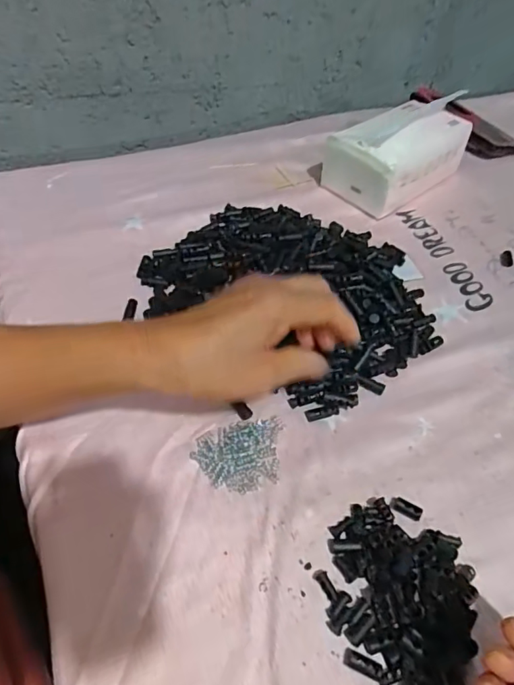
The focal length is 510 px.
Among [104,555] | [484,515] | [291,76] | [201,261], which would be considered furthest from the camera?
[291,76]

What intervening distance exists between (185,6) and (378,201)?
0.471 m

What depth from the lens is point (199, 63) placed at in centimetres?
81.1

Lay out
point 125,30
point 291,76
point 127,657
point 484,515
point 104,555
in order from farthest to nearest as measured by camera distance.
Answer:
1. point 291,76
2. point 125,30
3. point 484,515
4. point 104,555
5. point 127,657

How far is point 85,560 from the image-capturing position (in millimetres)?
306

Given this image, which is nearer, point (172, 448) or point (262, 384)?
point (262, 384)

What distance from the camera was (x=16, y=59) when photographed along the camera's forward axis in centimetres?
72.3

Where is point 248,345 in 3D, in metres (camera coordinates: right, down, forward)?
(-0.005, 0.002, 0.304)

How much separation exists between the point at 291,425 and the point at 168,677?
178mm

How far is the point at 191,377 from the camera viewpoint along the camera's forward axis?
0.294m

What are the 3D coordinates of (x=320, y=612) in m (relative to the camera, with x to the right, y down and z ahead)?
(0.037, 0.160, 0.300)

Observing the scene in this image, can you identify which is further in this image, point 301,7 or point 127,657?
point 301,7

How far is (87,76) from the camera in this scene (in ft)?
2.540

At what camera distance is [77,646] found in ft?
0.915

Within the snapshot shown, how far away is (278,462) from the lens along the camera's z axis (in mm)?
361

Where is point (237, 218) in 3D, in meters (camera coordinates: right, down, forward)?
(-0.019, -0.125, 0.509)

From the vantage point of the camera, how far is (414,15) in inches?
34.78

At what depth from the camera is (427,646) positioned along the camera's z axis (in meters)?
0.282

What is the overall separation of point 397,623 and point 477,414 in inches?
7.03

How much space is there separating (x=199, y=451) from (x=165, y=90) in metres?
0.684

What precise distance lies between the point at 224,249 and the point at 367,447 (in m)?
0.223

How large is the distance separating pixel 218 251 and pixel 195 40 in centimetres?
50.0

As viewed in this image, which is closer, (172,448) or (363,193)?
(172,448)
